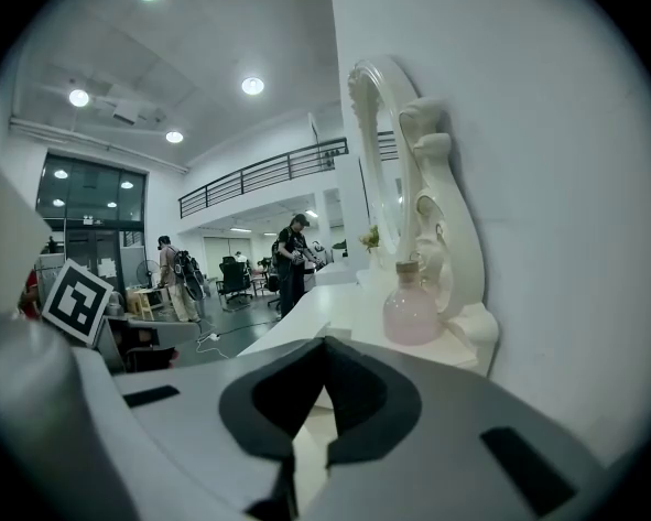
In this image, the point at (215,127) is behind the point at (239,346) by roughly 5.4 feet.
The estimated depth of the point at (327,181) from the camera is 11.8 feet.
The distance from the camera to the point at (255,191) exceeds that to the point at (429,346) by 12.5 feet.
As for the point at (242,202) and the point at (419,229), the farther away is the point at (242,202).
